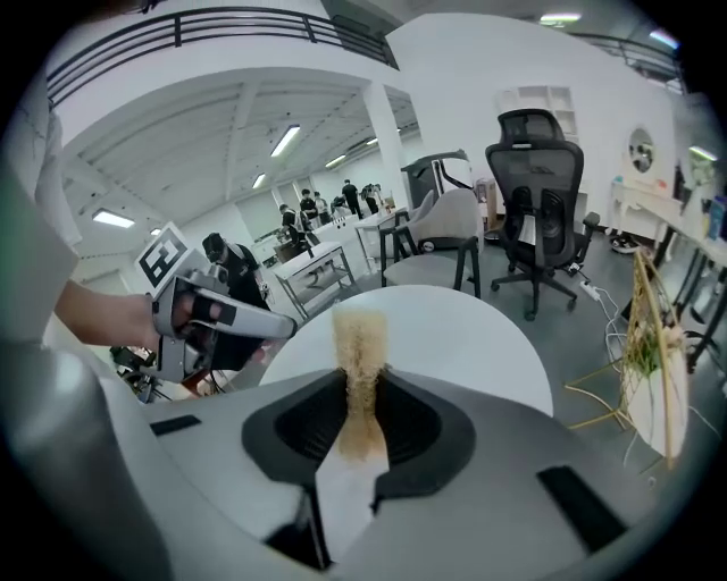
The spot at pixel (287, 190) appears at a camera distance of 4881 millimeters.
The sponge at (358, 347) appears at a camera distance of 99 millimeters.
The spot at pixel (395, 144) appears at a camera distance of 1948 millimeters.
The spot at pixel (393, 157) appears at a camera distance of 2021 millimeters.
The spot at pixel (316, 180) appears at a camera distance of 4899 millimeters.
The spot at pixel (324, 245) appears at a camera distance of 1884 millimeters.
